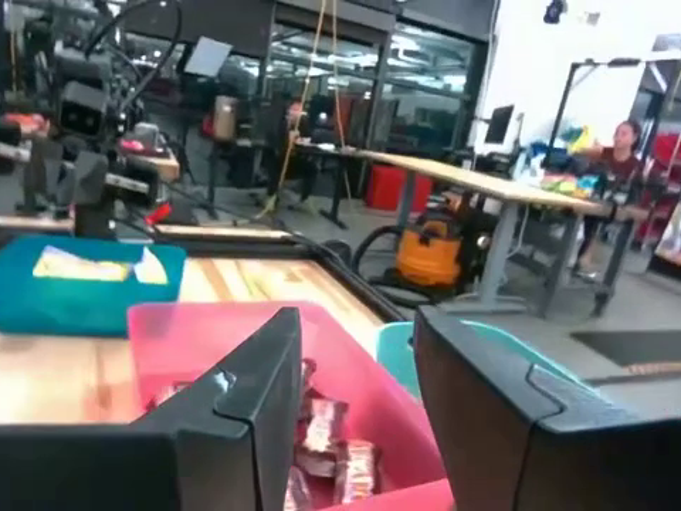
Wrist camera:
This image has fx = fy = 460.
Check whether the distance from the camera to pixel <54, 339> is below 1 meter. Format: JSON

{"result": true}

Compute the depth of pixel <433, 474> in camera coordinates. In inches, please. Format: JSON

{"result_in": 12.2}

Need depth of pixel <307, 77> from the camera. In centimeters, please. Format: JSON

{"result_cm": 395.7}

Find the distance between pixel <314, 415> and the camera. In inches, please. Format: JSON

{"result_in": 14.3}

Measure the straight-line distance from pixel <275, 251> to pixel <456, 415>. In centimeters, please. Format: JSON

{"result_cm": 74.4}

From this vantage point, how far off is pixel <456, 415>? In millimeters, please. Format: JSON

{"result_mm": 85}

